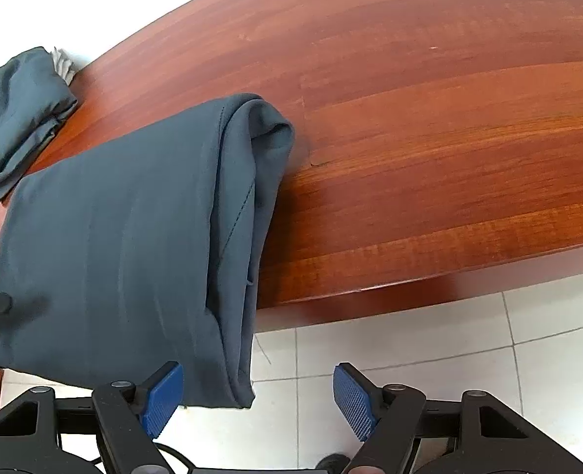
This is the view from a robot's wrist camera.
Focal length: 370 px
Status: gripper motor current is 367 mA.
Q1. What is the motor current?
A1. The gripper motor current is 367 mA.

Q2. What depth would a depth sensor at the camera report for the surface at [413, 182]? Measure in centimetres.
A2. ~23.8 cm

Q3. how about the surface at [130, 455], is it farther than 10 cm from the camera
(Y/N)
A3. N

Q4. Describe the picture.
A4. A dark grey-blue cloth hangs over the edge of a brown wooden table above a pale tiled floor, with gripper fingers at the bottom and more dark fabric at the upper left.

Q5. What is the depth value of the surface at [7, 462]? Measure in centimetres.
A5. ~4.2 cm

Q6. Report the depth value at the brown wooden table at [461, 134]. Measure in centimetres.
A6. ~24.2 cm

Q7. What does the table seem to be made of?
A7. The table seems to be made of wood.

